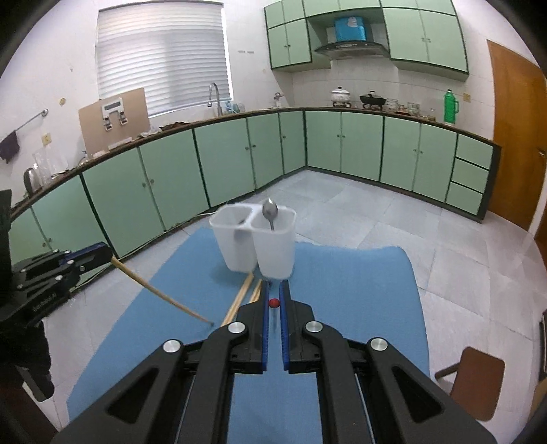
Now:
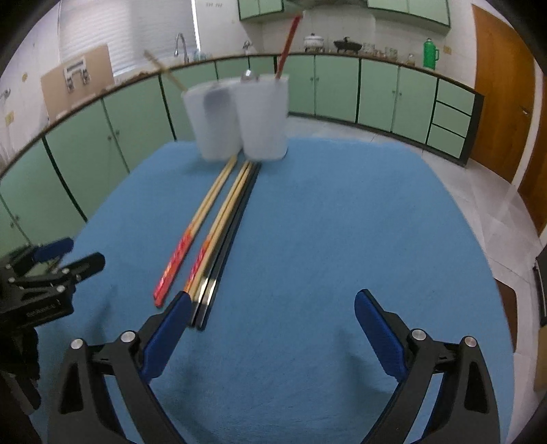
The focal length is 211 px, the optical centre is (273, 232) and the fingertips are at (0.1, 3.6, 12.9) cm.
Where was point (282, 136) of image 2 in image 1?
[289, 262]
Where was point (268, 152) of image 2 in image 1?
[277, 274]
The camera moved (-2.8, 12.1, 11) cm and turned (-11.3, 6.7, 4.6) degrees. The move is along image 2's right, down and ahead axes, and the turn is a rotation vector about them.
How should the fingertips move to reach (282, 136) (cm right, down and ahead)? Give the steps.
Match in image 1: (289, 262)
Lens distortion: too large to triangulate
Depth by eye ≈ 27.8 cm
Right of the camera ≈ 1.3 cm
Down from the camera ≈ -13.7 cm
Offset = (right, down, depth) - fingertips = (1.3, -13.7, 27.8) - (0.1, 3.6, 12.9) = (1.2, -17.3, 14.9) cm
If I closed now, would that point be between the fingertips? no
